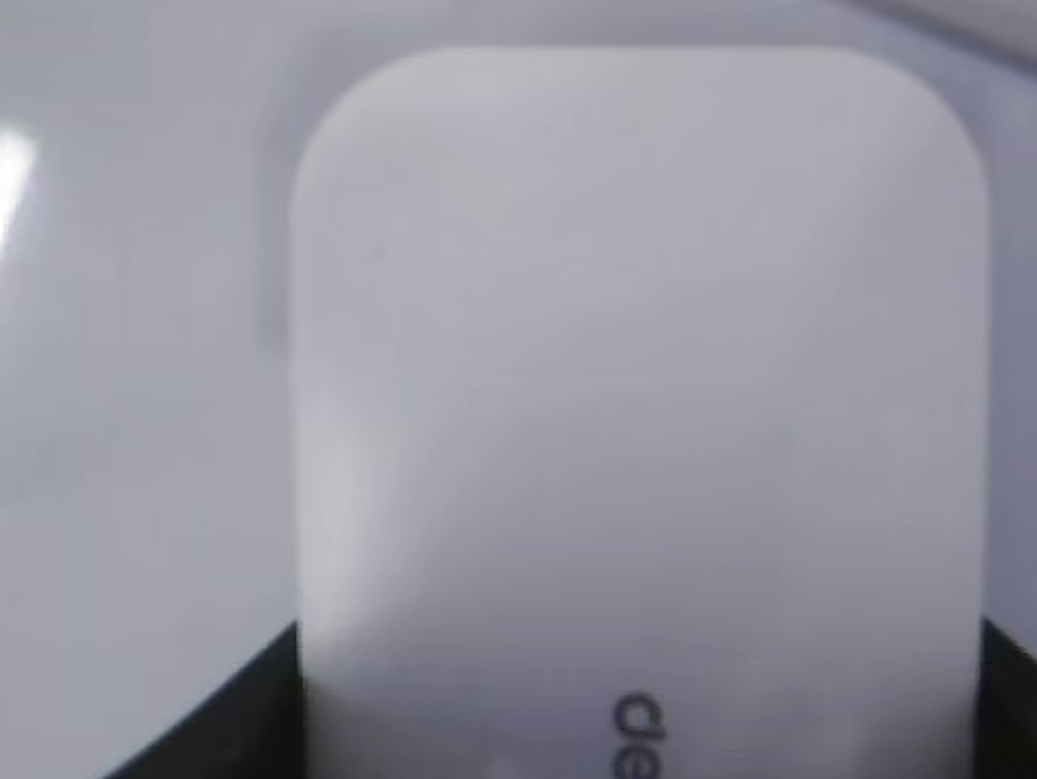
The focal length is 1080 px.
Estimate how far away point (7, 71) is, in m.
0.117
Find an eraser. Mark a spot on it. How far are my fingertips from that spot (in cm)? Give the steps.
Where the fingertips would meet: at (633, 670), depth ≈ 12.1 cm
Eraser: at (640, 507), depth ≈ 9.5 cm
Ahead = object depth − fingertip depth = 9.5 − 12.1 = -2.6 cm
Right of the fingertips ≈ 0.1 cm
Down from the fingertips ≈ -2.0 cm
Total distance = √(ahead² + right² + down²) = √((-2.6)² + 0.1² + (-2.0)²) = 3.3 cm
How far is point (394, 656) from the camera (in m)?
0.095
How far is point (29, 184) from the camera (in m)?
0.120
